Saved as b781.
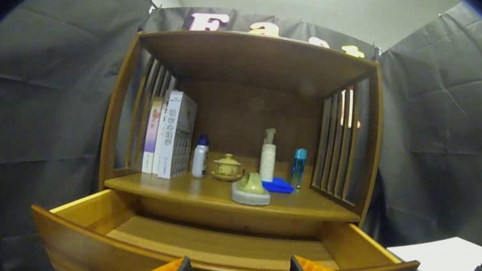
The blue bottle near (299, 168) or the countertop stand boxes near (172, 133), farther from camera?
the blue bottle
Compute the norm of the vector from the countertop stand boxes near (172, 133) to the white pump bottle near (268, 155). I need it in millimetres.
288 millimetres
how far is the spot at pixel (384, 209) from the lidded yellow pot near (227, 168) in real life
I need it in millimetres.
1101 millimetres
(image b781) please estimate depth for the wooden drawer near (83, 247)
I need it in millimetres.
118 millimetres
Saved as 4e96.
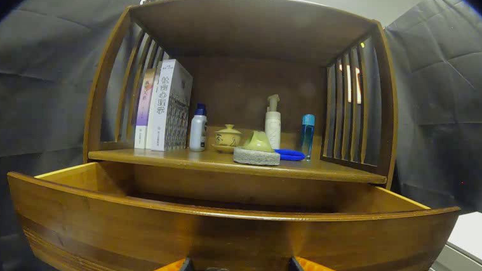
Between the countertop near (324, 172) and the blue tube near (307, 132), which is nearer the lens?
the countertop
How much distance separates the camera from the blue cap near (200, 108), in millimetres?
531 millimetres
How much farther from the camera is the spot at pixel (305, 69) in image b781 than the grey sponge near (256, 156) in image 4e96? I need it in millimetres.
199 millimetres
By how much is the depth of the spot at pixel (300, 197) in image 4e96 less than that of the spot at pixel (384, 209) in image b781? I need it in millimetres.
573 millimetres
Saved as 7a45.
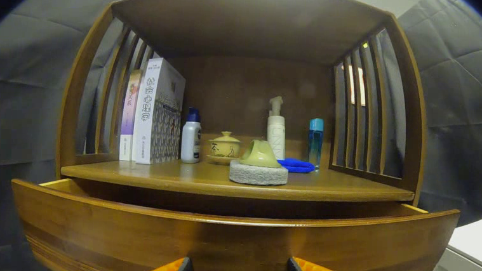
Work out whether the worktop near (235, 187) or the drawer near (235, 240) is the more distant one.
the worktop
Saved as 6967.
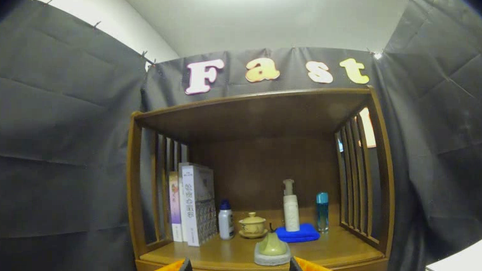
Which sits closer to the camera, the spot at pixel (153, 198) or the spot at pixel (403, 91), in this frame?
the spot at pixel (153, 198)
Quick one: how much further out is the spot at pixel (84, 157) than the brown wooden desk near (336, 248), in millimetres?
433 millimetres
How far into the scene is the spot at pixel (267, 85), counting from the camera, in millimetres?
1504 millimetres
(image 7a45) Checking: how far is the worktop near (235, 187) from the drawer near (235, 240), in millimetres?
106 millimetres
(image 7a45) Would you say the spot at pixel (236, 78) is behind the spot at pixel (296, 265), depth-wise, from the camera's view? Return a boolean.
true
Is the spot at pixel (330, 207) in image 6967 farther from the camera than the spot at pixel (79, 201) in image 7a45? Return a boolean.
true
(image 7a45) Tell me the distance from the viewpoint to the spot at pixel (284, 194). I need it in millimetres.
223 millimetres
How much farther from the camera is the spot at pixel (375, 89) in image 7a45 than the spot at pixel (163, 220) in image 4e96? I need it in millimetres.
235 millimetres
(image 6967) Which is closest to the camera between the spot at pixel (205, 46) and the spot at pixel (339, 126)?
the spot at pixel (339, 126)
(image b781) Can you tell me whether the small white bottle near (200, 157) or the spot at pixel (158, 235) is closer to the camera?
the spot at pixel (158, 235)
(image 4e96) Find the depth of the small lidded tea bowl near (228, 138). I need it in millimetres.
525 millimetres
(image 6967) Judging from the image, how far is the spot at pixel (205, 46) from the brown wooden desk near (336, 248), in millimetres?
2673 millimetres
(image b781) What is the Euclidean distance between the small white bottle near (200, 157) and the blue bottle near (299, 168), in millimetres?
292 millimetres
